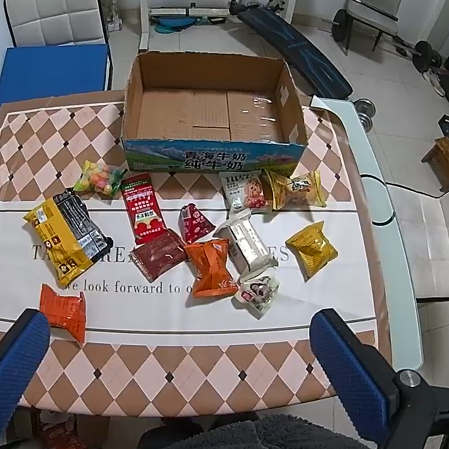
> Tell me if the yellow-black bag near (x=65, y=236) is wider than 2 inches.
yes
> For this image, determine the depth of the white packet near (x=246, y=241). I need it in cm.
53.5
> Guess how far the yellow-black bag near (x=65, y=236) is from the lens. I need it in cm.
53.1
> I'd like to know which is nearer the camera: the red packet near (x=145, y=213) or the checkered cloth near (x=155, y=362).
checkered cloth
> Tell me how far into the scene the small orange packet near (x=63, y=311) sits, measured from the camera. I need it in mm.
472
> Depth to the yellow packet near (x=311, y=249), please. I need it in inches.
20.9
